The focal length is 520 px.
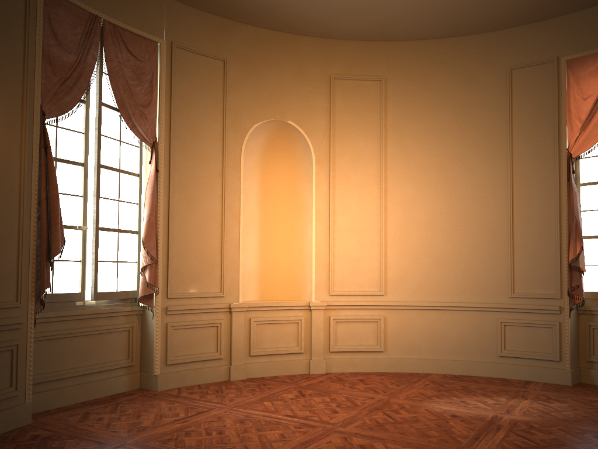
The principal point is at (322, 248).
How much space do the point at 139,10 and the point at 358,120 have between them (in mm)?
2815

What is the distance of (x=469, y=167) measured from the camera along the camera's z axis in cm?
648

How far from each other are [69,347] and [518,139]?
5451mm

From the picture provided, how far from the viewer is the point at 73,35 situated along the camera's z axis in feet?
15.7

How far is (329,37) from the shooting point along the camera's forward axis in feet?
21.8

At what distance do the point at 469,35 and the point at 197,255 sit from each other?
434 centimetres

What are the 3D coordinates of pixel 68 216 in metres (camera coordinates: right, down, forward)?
(-2.42, -0.31, 4.93)

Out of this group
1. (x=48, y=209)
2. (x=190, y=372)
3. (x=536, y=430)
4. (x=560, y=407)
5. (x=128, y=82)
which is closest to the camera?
(x=536, y=430)

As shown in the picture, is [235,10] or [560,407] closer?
[560,407]

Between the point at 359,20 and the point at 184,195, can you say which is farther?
the point at 359,20

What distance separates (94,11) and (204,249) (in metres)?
2.61

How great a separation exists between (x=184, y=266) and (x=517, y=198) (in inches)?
157

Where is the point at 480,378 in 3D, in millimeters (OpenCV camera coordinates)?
(1880, 1552, 6185)

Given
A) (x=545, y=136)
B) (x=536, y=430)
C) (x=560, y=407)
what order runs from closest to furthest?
(x=536, y=430) → (x=560, y=407) → (x=545, y=136)

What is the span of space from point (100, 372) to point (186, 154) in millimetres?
2473

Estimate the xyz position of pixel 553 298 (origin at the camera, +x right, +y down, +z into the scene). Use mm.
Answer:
(2664, 577, 5987)

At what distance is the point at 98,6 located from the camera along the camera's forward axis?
5.01 m

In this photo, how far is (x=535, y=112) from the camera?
6.17 m

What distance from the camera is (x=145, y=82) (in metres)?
5.41

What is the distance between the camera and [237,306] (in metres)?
6.03

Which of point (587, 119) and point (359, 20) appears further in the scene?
point (359, 20)

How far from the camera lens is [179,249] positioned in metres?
5.70

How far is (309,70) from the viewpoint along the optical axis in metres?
6.60
